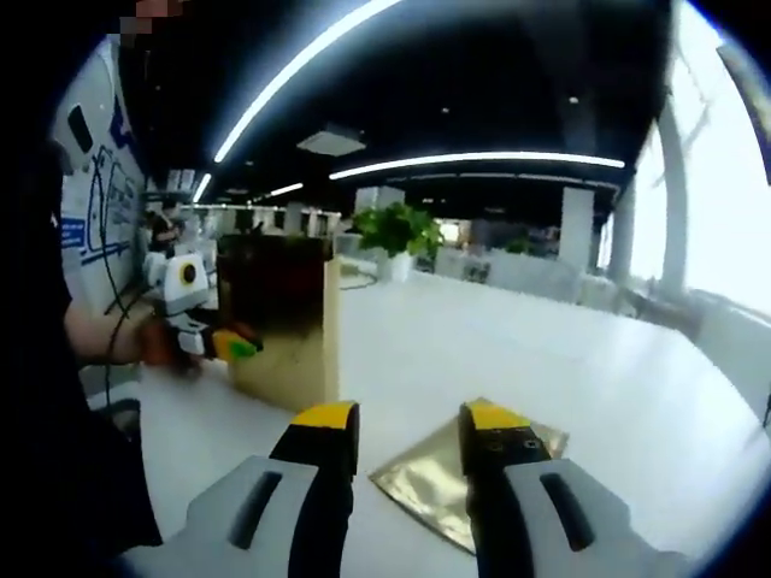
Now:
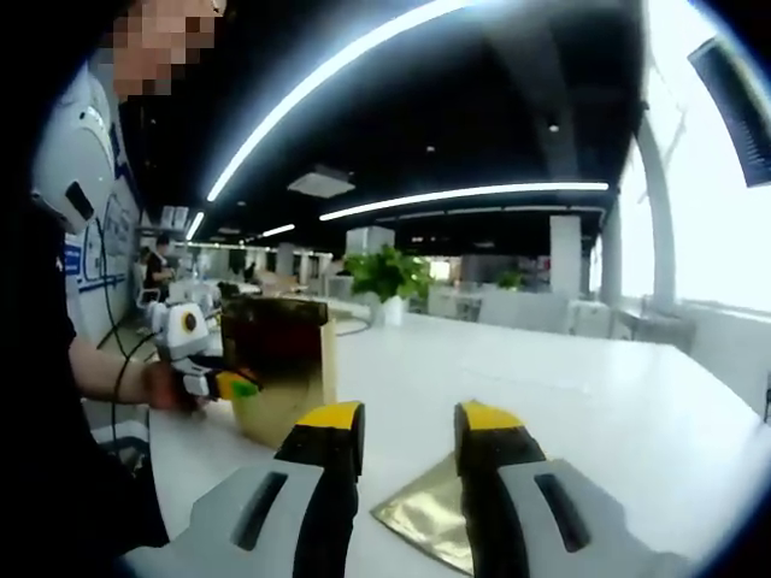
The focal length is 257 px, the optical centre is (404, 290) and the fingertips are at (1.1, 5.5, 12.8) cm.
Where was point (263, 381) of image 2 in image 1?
[261, 336]
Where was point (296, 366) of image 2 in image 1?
[296, 320]
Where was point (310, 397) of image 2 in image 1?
[310, 343]
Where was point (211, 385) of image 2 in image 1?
[207, 344]
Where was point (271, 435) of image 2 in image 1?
[268, 386]
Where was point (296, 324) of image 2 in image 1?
[298, 258]
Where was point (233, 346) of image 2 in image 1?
[228, 288]
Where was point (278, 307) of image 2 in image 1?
[278, 241]
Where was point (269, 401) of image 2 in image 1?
[266, 353]
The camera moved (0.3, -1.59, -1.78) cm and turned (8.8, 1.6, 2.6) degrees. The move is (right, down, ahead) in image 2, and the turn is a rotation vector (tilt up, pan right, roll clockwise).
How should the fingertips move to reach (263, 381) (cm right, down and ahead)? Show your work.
In image 1: (261, 336)
Lens distortion: too large to triangulate
Estimated depth ≈ 21.5 cm
Right of the camera ≈ -14.0 cm
Down from the camera ≈ 9.1 cm
From the fingertips = (right, down, depth) - fingertips = (-14.0, 9.1, 21.5) - (1.1, 5.5, 12.8) = (-15.1, 3.6, 8.7) cm
Between the fingers? no
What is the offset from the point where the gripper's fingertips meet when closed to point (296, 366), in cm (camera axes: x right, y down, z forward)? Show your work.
In image 1: (296, 320)
Lens distortion: too large to triangulate
Estimated depth ≈ 21.2 cm
Right of the camera ≈ -9.8 cm
Down from the camera ≈ 7.0 cm
From the fingertips = (right, down, depth) - fingertips = (-9.8, 7.0, 21.2) - (1.1, 5.5, 12.8) = (-10.9, 1.5, 8.4) cm
Between the fingers? no
